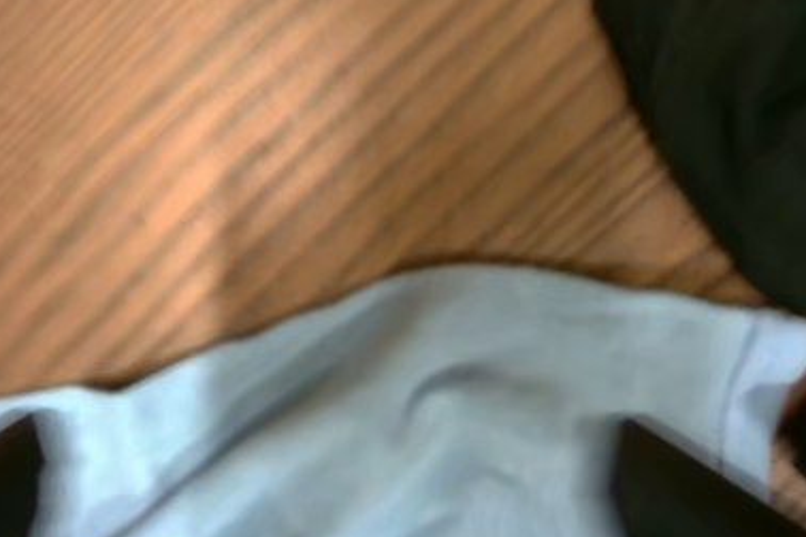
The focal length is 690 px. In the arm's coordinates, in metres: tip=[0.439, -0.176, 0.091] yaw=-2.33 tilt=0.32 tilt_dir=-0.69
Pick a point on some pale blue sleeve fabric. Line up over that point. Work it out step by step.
Pale blue sleeve fabric: pixel (367, 444)
Going straight down, the gripper lands at: (336, 281)
Gap right in the image ~ 0.009 m
Gap up in the image ~ -0.046 m
Image right, in the arm's axes = (cos(yaw), sin(yaw)) = (cos(-2.33), sin(-2.33)) = (-0.688, -0.725)
Image up, in the arm's axes = (-sin(yaw), cos(yaw)) = (0.725, -0.688)
Move = gap right * image right + gap up * image up = 0.009 * (-0.688, -0.725) + (-0.046) * (0.725, -0.688) = (-0.040, 0.025) m
Target = tip + move = (0.439, -0.176) + (-0.040, 0.025) = (0.399, -0.151) m
Length of the move = sqrt((-0.040)**2 + 0.025**2) = 0.047 m
Lined up before moving (within 0.02 m)? 0.047 >= 0.02, so no
